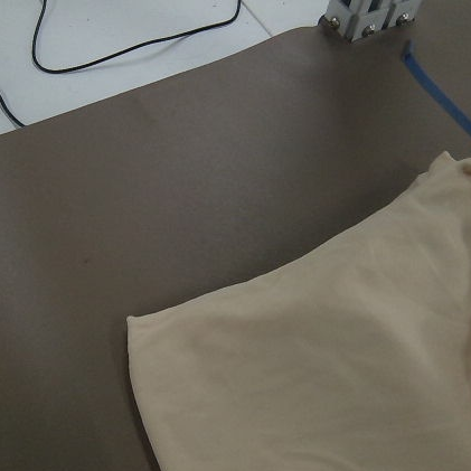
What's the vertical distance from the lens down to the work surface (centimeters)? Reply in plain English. It's 27.6cm up.
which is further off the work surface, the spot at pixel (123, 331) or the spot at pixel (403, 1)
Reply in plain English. It's the spot at pixel (403, 1).
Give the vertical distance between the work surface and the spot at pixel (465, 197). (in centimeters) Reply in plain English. Its height is 2.0cm.
